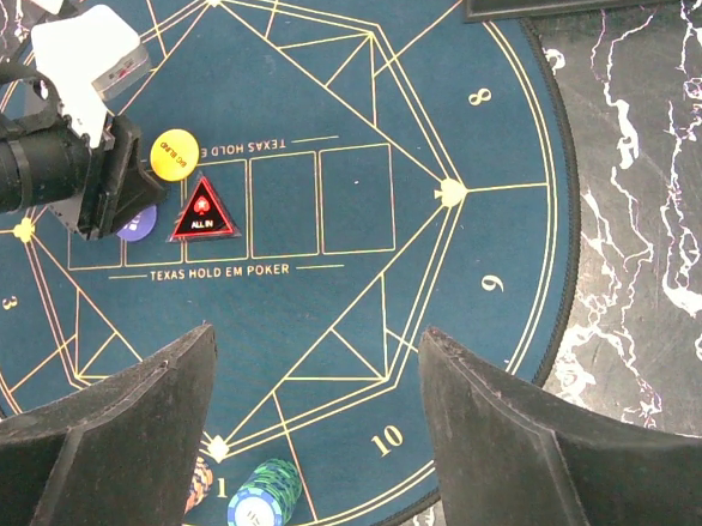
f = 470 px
Q: Which lateral direction should the end effector move to line up with the red-edged black triangle marker at pixel (205, 218)? Format: JSON
A: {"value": "left"}
Q: As the picture shows it, must the pale yellow disc at pixel (176, 149) be moved right or left so that it lines up with the unmoving gripper? Format: JSON
A: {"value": "right"}
Q: Does a forward translation of 57 centimeters carry the gripper's fingertips past the point level with the pale yellow disc at pixel (176, 149)? Format: JSON
A: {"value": true}
Q: Does the gripper overshoot the red-edged black triangle marker at pixel (205, 218) with its fingertips when it advances 10 centimeters in its pointing direction? Format: JSON
A: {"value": false}
